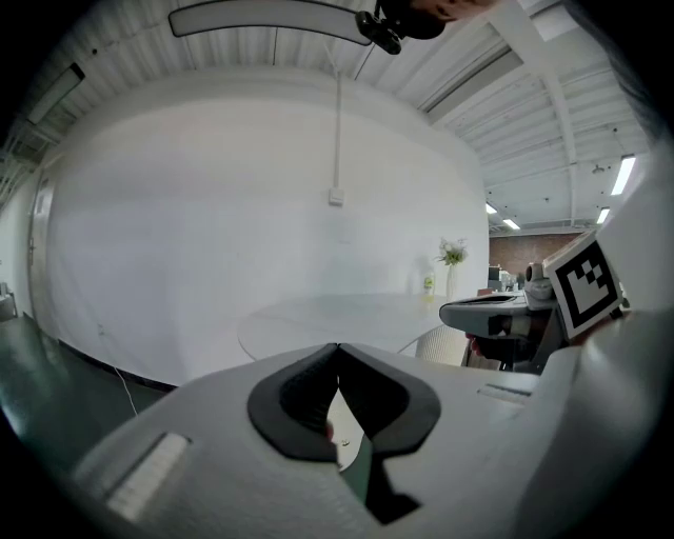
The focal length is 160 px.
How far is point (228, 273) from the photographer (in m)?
0.747

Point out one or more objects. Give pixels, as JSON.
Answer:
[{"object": "table", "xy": [348, 313]}]

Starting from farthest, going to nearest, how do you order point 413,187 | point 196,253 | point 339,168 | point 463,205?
point 463,205, point 413,187, point 339,168, point 196,253

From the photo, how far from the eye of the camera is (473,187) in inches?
54.04

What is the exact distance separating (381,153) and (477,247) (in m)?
1.410

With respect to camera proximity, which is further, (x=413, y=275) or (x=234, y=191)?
(x=413, y=275)

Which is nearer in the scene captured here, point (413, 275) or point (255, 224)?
point (255, 224)

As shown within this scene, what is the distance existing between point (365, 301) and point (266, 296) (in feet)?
1.875

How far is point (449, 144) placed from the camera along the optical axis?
4.107ft

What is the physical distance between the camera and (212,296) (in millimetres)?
723

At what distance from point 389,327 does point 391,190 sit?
932 mm

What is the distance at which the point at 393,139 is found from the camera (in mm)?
1020

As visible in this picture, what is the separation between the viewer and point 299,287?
865mm

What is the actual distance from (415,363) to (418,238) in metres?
1.214

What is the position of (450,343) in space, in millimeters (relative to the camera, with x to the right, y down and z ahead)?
(592, 388, 679)

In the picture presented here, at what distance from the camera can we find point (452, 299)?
0.820m

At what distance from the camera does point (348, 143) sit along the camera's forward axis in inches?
35.86

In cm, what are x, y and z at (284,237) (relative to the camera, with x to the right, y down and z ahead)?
(-27.7, -17.2, 82.9)
